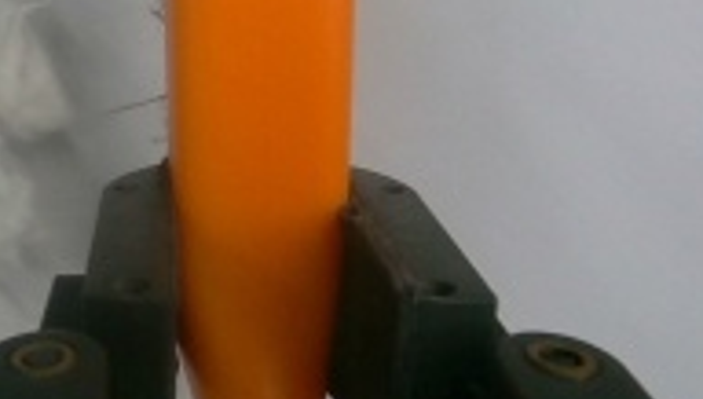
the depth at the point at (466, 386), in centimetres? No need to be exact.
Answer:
The point at (466, 386) sits about 8 centimetres away.
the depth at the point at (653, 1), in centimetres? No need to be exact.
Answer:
The point at (653, 1) sits about 26 centimetres away.
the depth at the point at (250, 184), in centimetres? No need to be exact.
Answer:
The point at (250, 184) sits about 9 centimetres away.
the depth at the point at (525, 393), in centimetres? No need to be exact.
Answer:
The point at (525, 393) sits about 7 centimetres away.
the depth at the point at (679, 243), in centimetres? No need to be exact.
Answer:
The point at (679, 243) sits about 25 centimetres away.
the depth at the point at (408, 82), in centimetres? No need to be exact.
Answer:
The point at (408, 82) sits about 23 centimetres away.
